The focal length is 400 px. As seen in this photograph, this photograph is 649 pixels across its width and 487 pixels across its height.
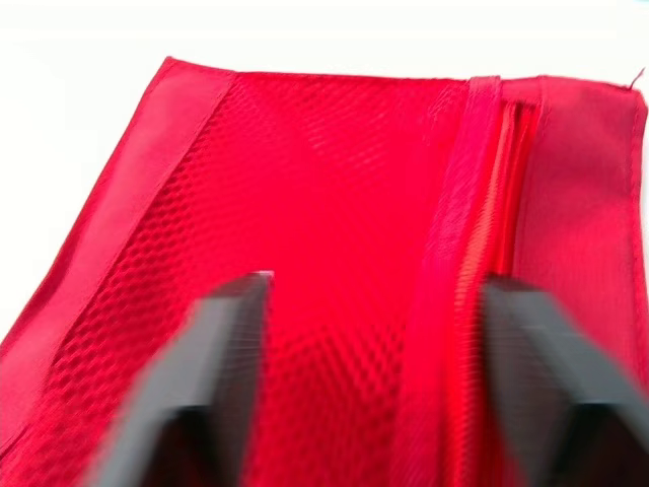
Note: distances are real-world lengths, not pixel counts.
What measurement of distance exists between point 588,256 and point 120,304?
0.139m

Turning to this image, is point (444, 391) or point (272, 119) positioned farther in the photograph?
point (272, 119)

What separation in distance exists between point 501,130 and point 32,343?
0.164 meters

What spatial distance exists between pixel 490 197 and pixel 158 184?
11.8 centimetres

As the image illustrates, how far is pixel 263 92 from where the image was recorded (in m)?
0.166

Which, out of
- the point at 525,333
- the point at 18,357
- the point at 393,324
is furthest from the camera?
the point at 18,357

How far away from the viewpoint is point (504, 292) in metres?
0.078

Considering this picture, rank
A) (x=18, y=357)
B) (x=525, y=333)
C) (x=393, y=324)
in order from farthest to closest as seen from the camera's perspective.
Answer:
(x=18, y=357)
(x=393, y=324)
(x=525, y=333)

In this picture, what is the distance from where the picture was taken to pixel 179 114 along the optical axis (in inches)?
6.82

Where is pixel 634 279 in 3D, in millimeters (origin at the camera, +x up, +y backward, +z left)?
(-9, -100, -79)

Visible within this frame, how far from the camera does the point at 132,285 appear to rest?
0.132 m

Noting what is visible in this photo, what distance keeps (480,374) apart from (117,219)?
13.5 cm

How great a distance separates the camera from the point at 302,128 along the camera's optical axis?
15.3cm

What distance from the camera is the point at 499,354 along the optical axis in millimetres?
77

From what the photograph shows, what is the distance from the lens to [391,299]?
100mm

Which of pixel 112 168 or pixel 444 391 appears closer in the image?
pixel 444 391

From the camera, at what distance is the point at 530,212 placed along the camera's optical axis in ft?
0.349

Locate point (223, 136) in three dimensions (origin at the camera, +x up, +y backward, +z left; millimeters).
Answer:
(43, -159, 41)

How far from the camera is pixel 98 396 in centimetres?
11.4

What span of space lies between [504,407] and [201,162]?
0.131m

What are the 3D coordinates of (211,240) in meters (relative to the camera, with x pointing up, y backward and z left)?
(0.001, -0.139, 0.040)

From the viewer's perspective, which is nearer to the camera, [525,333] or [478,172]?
[525,333]

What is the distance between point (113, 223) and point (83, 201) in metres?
0.036
